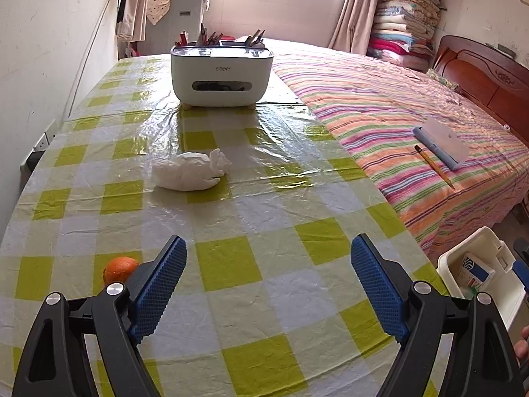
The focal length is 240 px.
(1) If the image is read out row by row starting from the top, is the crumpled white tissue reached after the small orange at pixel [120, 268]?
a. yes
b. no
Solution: b. no
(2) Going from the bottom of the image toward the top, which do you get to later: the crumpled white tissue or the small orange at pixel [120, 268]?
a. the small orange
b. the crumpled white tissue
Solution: b. the crumpled white tissue
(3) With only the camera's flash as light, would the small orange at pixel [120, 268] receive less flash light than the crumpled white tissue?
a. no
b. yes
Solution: a. no
